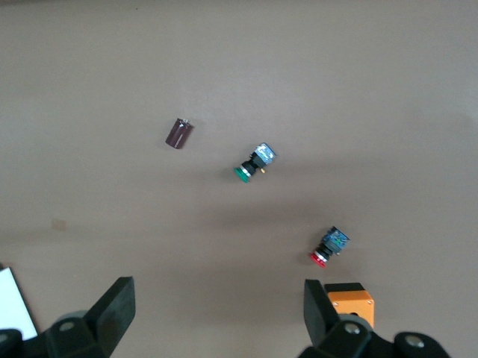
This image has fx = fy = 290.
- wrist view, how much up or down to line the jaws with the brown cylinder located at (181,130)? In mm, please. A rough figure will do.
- Shift 108 mm up to line up.
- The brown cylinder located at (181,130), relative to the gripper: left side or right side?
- My answer: left.
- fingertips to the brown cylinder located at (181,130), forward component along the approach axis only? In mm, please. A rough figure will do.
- 380 mm in the pointing direction.
